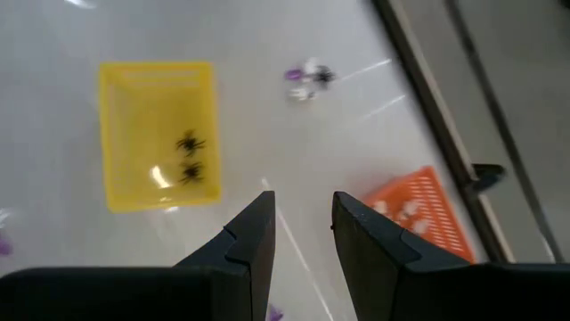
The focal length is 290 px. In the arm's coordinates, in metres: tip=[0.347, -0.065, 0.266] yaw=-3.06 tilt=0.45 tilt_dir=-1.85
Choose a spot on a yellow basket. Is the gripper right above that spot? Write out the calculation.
Yellow basket: at (117, 193)
Spot straight below the gripper: (256, 186)
Error right in the picture ≈ -0.149 m
Error up in the picture ≈ -0.006 m
Picture right, in the arm's axes = (cos(yaw), sin(yaw)) = (cos(-3.06), sin(-3.06)) = (-0.997, -0.082)
Picture up, in the arm's axes = (-sin(yaw), cos(yaw)) = (0.082, -0.997)
Move = error right × picture right + error up × picture up = -0.149 × (-0.997, -0.082) + (-0.006) × (0.082, -0.997) = (0.148, 0.018) m
Target = tip + move = (0.347, -0.065) + (0.148, 0.018) = (0.495, -0.047) m
Distance to move = √(0.148² + 0.018²) = 0.149 m
Lined up (within 0.02 m)? 0.149 ≥ 0.02, so no
